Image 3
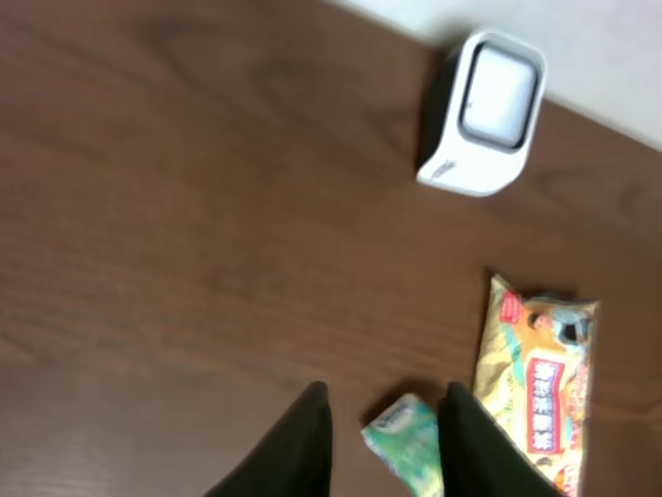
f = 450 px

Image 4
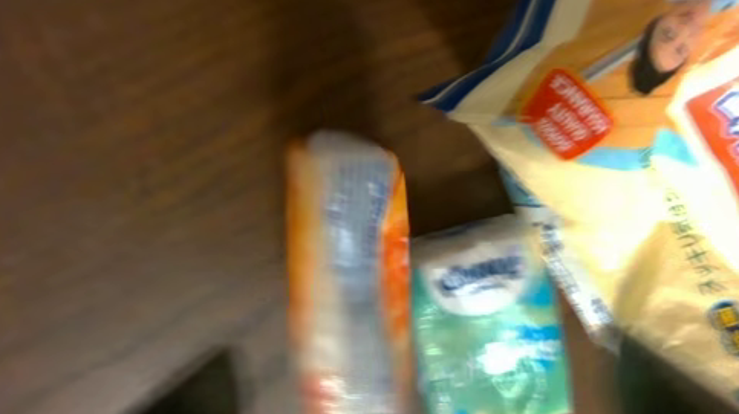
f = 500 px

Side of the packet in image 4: right.
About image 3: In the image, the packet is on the right.
